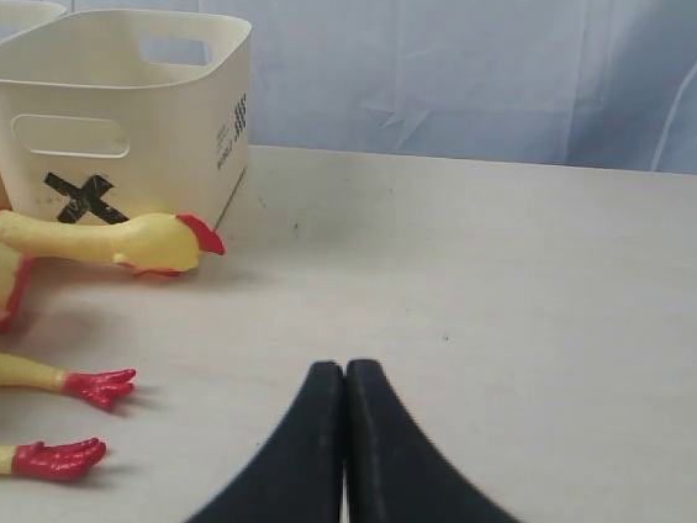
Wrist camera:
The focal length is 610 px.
From where the picture was taken, the point at column 331, row 14 is about 721 mm away.
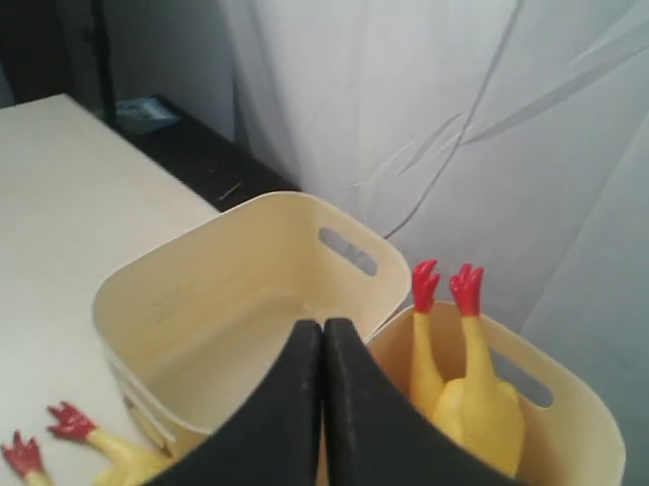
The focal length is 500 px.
From where the picture was taken, the point at column 333, row 240 is about 531 mm away.
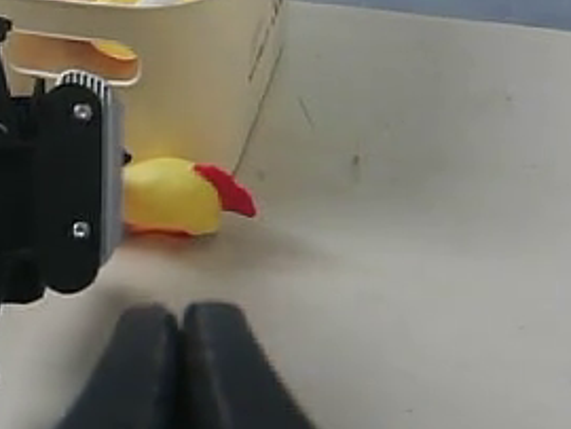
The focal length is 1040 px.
From where the picture was taken, the point at column 447, row 3 is about 893 mm away.
